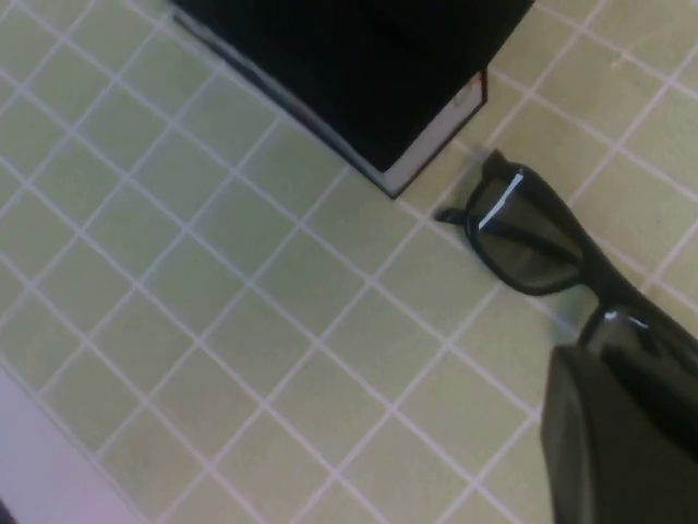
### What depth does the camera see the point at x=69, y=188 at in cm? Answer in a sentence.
The picture puts the point at x=69, y=188 at a depth of 37.5 centimetres.

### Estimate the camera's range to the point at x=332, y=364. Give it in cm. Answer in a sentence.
In this image, the depth of the point at x=332, y=364 is roughly 31.8 centimetres.

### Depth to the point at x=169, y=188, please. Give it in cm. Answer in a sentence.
The camera's distance to the point at x=169, y=188 comes out to 36.0 centimetres.

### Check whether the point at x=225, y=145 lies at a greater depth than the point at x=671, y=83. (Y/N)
Y

